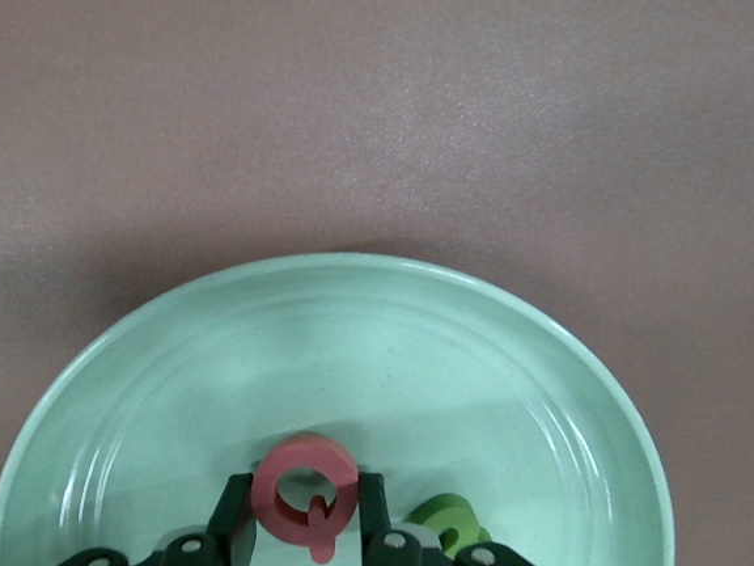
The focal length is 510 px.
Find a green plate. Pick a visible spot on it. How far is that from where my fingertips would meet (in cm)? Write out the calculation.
Where the fingertips would meet: at (304, 501), depth ≈ 16.4 cm
Green plate: at (453, 389), depth ≈ 15.9 cm
Ahead = object depth - fingertip depth = 15.9 - 16.4 = -0.5 cm
Right of the fingertips ≈ 4.7 cm
Down from the fingertips ≈ -3.7 cm
Straight-line distance = √(ahead² + right² + down²) = √((-0.5)² + 4.7² + (-3.7)²) = 6.0 cm
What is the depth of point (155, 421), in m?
0.16
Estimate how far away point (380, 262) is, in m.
0.13
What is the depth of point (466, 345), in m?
0.15
